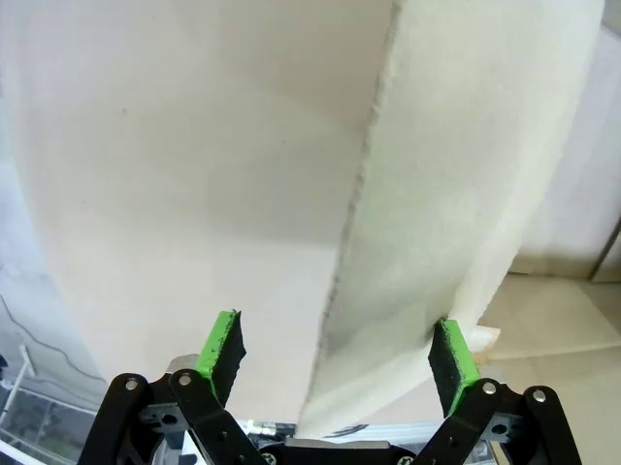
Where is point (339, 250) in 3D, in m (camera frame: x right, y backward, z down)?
(0.023, -0.287, 0.010)

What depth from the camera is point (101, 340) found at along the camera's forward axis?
367mm

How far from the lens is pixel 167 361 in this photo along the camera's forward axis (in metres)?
0.39

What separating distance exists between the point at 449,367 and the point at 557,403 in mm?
44

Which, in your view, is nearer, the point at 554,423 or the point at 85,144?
the point at 554,423

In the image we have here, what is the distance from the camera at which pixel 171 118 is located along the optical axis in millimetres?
221

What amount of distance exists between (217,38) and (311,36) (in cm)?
5.9

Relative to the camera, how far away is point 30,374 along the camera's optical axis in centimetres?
210.1

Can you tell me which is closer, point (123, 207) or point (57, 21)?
point (57, 21)

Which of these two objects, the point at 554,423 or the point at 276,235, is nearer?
the point at 554,423

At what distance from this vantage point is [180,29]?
185 mm

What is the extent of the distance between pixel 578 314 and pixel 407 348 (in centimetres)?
23.9

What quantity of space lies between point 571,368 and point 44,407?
3.81 metres

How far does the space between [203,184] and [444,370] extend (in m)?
0.20

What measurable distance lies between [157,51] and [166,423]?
0.21 m

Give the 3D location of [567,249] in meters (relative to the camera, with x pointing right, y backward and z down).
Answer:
(0.257, -0.287, 0.012)

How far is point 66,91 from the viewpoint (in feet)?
0.66

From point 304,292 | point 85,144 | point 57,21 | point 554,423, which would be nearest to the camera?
point 554,423

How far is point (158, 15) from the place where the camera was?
17.9 cm

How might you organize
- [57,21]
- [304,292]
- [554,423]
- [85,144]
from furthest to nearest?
1. [304,292]
2. [85,144]
3. [57,21]
4. [554,423]

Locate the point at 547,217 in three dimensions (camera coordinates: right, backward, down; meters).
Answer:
(0.212, -0.265, -0.018)

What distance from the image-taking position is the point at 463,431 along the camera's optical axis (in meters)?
0.08

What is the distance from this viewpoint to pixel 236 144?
0.769 feet
